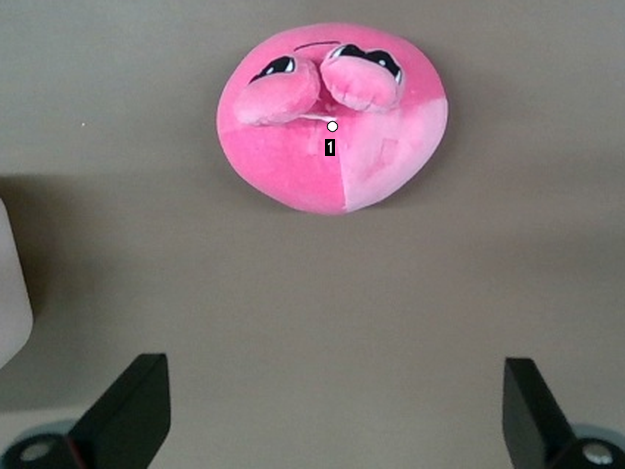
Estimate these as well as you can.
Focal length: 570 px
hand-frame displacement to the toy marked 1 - Left: 2.0 cm, up: 6.0 cm, forward: 24.7 cm.
